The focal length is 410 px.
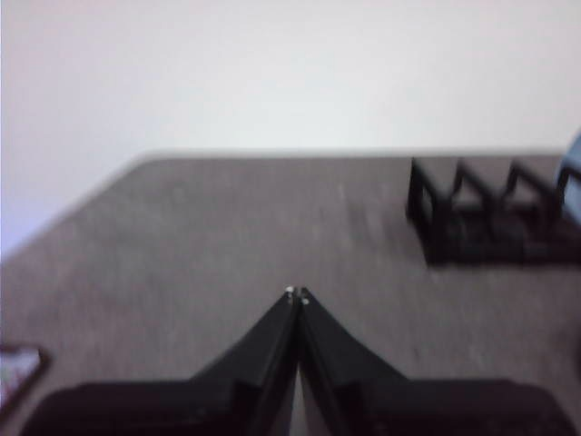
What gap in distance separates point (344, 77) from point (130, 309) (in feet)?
1.74

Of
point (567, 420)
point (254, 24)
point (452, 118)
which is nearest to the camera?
point (567, 420)

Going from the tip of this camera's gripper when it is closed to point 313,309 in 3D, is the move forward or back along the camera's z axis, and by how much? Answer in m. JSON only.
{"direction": "back", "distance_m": 0.018}

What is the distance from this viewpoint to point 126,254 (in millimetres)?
451

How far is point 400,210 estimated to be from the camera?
1.754 ft

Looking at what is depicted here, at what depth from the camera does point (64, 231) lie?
509mm

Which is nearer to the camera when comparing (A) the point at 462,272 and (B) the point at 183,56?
(A) the point at 462,272

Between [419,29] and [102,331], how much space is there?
2.096 ft

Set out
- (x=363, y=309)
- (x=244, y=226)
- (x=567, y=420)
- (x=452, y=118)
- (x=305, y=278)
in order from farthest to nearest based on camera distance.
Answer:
(x=452, y=118)
(x=244, y=226)
(x=305, y=278)
(x=363, y=309)
(x=567, y=420)

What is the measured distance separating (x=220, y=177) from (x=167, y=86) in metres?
0.21

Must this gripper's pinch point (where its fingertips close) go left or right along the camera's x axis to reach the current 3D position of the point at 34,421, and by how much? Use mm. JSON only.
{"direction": "left", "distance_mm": 33}

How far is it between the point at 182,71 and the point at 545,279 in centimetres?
63.4

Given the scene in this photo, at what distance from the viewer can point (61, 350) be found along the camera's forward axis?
0.32 m

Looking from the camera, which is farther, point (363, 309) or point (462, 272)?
point (462, 272)

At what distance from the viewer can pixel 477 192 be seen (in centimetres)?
42.5

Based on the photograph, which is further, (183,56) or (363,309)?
(183,56)

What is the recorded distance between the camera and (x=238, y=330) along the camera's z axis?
337 mm

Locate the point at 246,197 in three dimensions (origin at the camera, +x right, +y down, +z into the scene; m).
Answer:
(-0.073, -0.030, 0.590)

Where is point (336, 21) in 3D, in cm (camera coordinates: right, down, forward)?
(6.4, -32.5, 68.1)

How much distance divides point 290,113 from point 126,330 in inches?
20.11

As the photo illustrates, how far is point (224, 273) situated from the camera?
41.2 cm

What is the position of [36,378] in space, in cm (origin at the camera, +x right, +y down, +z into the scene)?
(-18.8, 11.5, 29.8)

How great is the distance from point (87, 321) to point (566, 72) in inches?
31.22

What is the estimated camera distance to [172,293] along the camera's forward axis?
384mm

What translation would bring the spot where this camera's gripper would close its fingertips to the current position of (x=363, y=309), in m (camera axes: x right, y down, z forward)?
(0.058, 0.052, 0.225)

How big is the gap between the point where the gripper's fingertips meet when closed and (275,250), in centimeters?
32.1

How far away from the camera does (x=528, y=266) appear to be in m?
0.41
